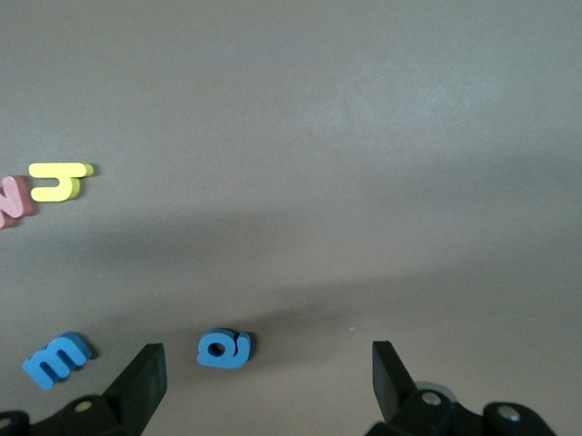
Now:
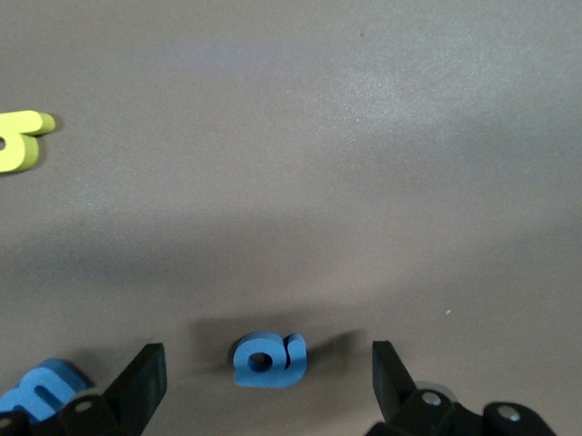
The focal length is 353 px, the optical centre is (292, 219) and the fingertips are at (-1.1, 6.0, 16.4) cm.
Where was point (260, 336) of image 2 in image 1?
[218, 331]
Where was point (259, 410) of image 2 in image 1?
[213, 383]
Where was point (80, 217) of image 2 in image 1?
[104, 226]
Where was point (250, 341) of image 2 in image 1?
[211, 334]
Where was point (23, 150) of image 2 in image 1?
[70, 187]
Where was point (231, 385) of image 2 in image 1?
[195, 363]
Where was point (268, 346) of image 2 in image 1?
[223, 339]
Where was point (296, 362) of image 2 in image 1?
[241, 352]
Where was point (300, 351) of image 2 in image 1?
[245, 344]
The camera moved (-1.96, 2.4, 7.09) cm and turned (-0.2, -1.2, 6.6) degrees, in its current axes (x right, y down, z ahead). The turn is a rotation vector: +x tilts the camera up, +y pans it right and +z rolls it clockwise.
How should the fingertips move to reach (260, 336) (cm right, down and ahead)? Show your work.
Same point in image 1: (218, 331)
Lens distortion: small
Corrected for the turn = (218, 331) rotated by (0.2, 1.2, -6.6) degrees = (239, 337)
Shift in x = 239 − 260 = -21 px
Pixels from centre = 239 − 292 = -53 px
Depth = (focal length × move right − pixels from centre × move ahead) / shift = (353 × (-1.96) − (-53) × 7.09) / (-21) = (-691.88 − (-375.77)) / (-21) = -316.11 / (-21) = 15.1 cm
Right of the camera = (x − centre x) × depth / focal length = (260 − 292) × 15.1 / 353 = -1.4 cm
Down from the camera = (y − centre y) × depth / focal length = (336 − 219) × 15.1 / 353 = 5.0 cm
From the fingertips = (right, down, depth) − fingertips = (-1.4, 5.0, 15.1) − (-1.1, 6.0, 16.4) = (-0.3, -1.0, -1.3) cm
Would closing now pinch that exact spot? maybe
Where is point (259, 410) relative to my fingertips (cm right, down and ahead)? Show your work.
Same point in image 1: (213, 383)
Lens distortion: small
Corrected for the turn = (213, 383) rotated by (0.2, 1.2, -6.6) degrees = (240, 388)
Shift in y = 388 − 410 = -22 px
Pixels from centre = 388 − 219 = 169 px
Depth = (focal length × move down − pixels from centre × move ahead) / shift = (353 × 2.4 − 169 × 7.09) / (-22) = (847.2 − 1198.21) / (-22) = -351.01 / (-22) = 16.0 cm
Right of the camera = (x − centre x) × depth / focal length = (259 − 292) × 16.0 / 353 = -1.5 cm
Down from the camera = (y − centre y) × depth / focal length = (410 − 219) × 16.0 / 353 = 8.7 cm
From the fingertips = (right, down, depth) − fingertips = (-1.5, 8.7, 16.0) − (-1.1, 6.0, 16.4) = (-0.4, 2.7, -0.4) cm
Would closing now pinch that exact spot? no
